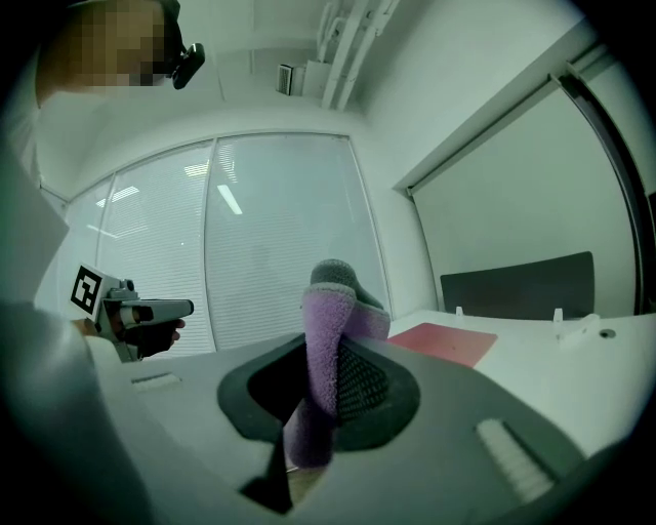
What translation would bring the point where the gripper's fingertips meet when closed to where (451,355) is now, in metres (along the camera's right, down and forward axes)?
(0.500, 0.326, 0.347)

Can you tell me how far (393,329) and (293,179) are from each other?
4.127ft

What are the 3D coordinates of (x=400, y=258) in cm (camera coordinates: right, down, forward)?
(58.6, 0.1, 115.7)

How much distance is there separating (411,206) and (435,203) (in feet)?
0.854

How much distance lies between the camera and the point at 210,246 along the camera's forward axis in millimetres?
886

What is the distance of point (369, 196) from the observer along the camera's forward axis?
1.196 m

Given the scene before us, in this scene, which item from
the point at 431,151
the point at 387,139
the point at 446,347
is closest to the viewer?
the point at 446,347

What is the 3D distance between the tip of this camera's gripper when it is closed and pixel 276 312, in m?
0.913

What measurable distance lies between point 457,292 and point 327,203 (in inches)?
41.85

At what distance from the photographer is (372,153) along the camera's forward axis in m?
1.306

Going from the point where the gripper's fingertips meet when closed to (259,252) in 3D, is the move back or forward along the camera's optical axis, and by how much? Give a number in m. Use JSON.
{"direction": "forward", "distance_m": 0.850}

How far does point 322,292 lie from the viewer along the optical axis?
3.41 inches

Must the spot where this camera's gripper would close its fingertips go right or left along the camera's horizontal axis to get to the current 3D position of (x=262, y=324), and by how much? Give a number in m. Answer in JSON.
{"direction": "left", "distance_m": 0.385}

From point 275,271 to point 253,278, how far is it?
14.4 centimetres

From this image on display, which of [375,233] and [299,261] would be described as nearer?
[299,261]

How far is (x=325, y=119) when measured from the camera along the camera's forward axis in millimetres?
1273

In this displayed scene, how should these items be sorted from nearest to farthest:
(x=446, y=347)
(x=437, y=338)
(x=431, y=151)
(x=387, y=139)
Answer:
1. (x=446, y=347)
2. (x=437, y=338)
3. (x=431, y=151)
4. (x=387, y=139)

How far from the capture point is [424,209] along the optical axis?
1149 millimetres

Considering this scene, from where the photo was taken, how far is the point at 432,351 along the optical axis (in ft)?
1.751

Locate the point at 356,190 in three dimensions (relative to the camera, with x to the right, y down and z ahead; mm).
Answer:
(248, -561, 1201)

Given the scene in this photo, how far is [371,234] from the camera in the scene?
1.163 meters

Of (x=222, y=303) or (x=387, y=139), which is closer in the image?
(x=222, y=303)

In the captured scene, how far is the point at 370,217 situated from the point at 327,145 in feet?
2.571

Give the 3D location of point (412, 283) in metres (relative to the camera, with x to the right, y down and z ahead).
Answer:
(0.696, 0.199, 1.147)

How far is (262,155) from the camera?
1073 millimetres

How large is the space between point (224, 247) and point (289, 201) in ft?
1.776

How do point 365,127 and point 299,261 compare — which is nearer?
point 299,261
